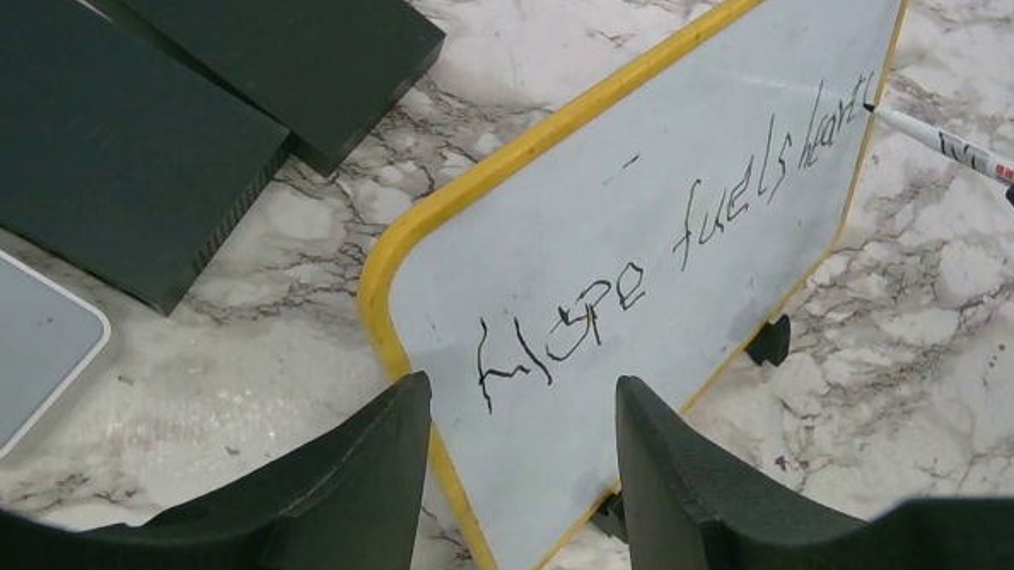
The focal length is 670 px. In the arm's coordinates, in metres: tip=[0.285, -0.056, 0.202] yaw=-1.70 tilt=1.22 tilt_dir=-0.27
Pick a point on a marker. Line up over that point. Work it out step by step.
Marker: pixel (949, 145)
Where the gripper would land: (465, 424)
Offset right in the image: about 0.223 m
Offset up in the image: about 0.140 m
Image right, in the arm's axes = (cos(yaw), sin(yaw)) = (cos(-1.70), sin(-1.70)) = (-0.129, -0.992)
Image up, in the arm's axes = (-sin(yaw), cos(yaw)) = (0.992, -0.129)
Move = offset right * image right + offset up * image up = 0.223 * (-0.129, -0.992) + 0.140 * (0.992, -0.129) = (0.110, -0.239) m
Goal = tip + move = (0.285, -0.056) + (0.110, -0.239) = (0.395, -0.295) m
Distance to move = sqrt(0.110^2 + (-0.239)^2) = 0.263 m
Already lined up (within 0.02 m)? 0.263 >= 0.02, so no
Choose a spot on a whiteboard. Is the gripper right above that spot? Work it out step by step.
Whiteboard: pixel (632, 239)
Where the gripper would land: (465, 424)
Offset right in the image: about 0.051 m
Offset up in the image: about 0.061 m
Image right, in the arm's axes = (cos(yaw), sin(yaw)) = (cos(-1.70), sin(-1.70)) = (-0.129, -0.992)
Image up, in the arm's axes = (-sin(yaw), cos(yaw)) = (0.992, -0.129)
Move = offset right * image right + offset up * image up = 0.051 * (-0.129, -0.992) + 0.061 * (0.992, -0.129) = (0.054, -0.058) m
Goal = tip + move = (0.285, -0.056) + (0.054, -0.058) = (0.339, -0.114) m
Distance to move = sqrt(0.054^2 + (-0.058)^2) = 0.079 m
Lined up (within 0.02 m)? 0.079 >= 0.02, so no
